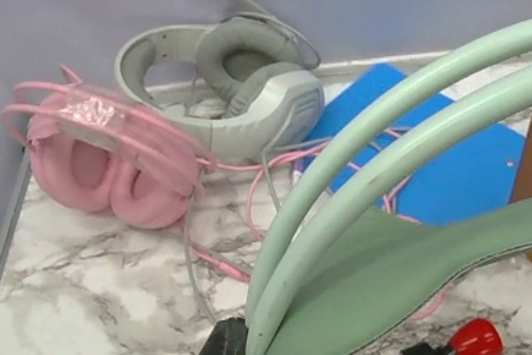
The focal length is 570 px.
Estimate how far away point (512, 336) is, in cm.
47.2
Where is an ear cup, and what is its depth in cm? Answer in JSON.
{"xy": [251, 87], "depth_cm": 53.2}
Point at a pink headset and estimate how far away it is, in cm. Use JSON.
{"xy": [146, 166], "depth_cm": 44.9}
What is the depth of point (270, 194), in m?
0.582
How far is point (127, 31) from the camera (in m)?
0.625
